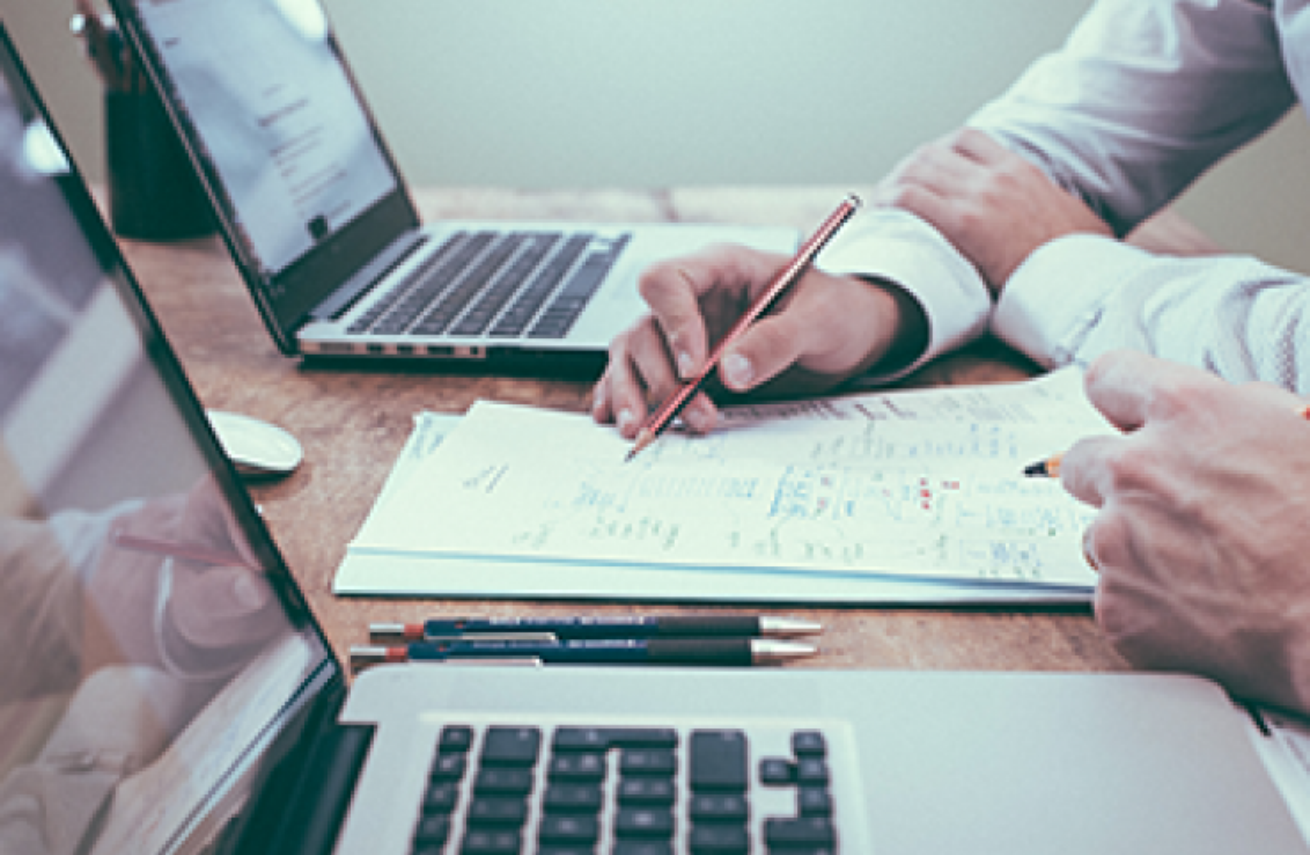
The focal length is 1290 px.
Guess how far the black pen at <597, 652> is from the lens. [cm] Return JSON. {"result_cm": 37.3}
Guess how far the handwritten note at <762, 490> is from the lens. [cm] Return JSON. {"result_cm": 45.2}
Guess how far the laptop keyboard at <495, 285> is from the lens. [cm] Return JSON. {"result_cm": 62.3}
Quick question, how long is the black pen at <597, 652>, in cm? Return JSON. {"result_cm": 13.5}
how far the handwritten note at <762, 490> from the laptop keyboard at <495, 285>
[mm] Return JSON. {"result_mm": 224}
